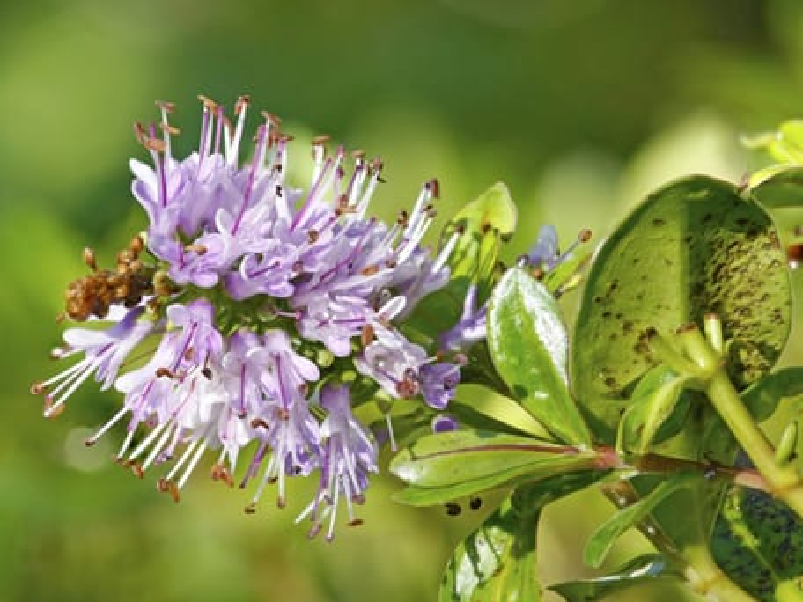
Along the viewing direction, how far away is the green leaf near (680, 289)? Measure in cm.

23.8

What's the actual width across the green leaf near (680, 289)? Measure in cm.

2.2

